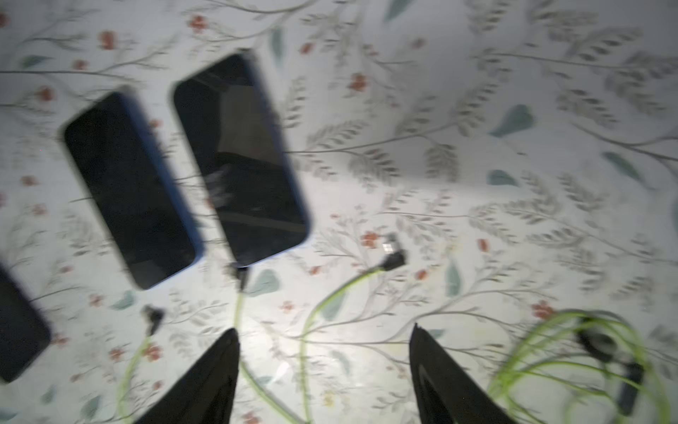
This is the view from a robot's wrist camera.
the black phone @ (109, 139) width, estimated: 7 centimetres
